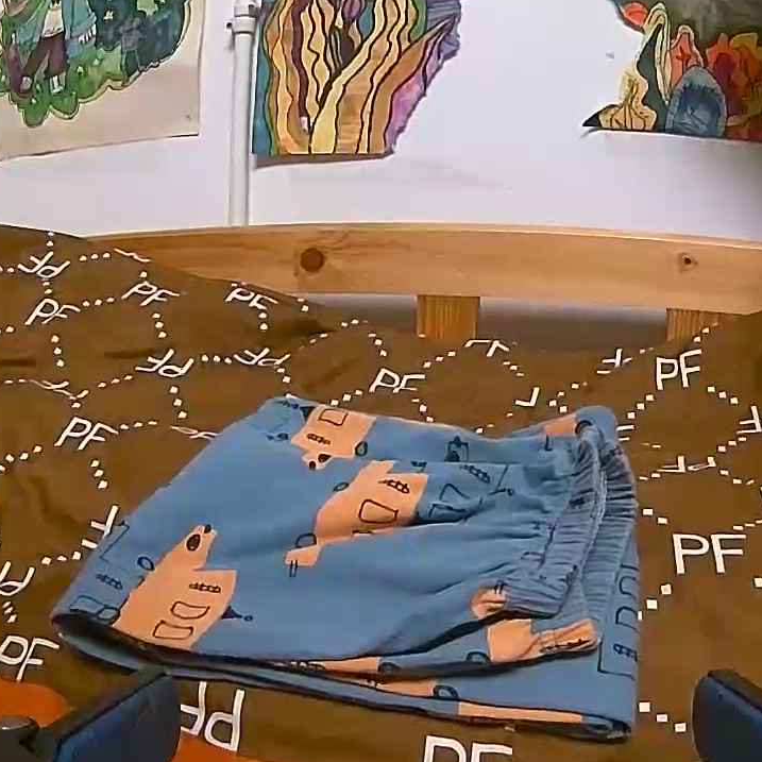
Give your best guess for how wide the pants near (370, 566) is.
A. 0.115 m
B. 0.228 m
B. 0.228 m
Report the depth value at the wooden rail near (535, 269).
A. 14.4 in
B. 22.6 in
B. 22.6 in
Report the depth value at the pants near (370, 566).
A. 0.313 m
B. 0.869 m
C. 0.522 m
A. 0.313 m
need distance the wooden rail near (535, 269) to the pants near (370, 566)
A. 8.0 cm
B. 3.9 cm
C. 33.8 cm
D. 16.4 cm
C. 33.8 cm
